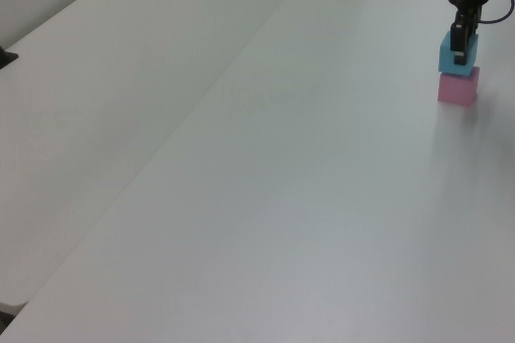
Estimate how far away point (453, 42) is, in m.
1.137
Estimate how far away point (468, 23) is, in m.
1.131
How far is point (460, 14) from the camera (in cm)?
112.5
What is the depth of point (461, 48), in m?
1.141
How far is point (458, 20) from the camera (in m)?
1.129
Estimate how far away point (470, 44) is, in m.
1.233
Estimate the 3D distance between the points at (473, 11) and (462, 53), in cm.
8.1
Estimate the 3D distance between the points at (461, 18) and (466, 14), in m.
0.010
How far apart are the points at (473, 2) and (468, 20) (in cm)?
3.5
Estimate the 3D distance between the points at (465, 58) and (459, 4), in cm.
11.4
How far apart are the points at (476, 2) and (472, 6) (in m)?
0.010
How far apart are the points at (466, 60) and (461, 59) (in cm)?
1.1
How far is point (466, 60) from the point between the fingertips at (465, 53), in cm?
4.0
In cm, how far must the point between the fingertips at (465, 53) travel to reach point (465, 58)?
4.1
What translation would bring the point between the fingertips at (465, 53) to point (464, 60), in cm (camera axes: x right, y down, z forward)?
-1.3, 1.6, -3.7
